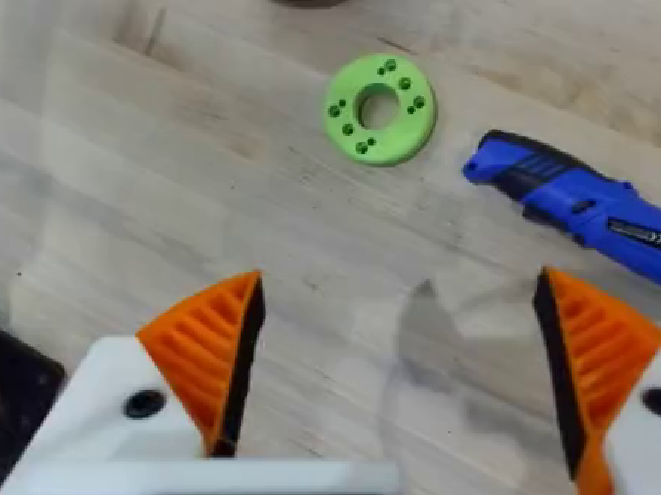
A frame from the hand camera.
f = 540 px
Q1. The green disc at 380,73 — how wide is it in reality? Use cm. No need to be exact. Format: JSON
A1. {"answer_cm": 9}

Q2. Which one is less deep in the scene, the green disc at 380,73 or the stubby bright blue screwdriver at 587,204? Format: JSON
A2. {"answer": "stubby bright blue screwdriver"}

